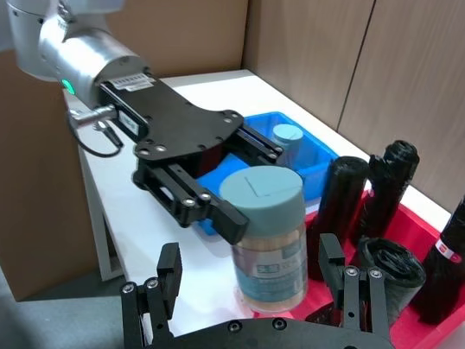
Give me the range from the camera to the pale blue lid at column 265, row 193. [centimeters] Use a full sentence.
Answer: The z-distance from the camera to the pale blue lid at column 265, row 193 is 19.2 cm.
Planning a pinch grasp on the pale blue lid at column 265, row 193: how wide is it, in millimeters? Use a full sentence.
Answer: The width across the pale blue lid at column 265, row 193 works out to 39 mm.
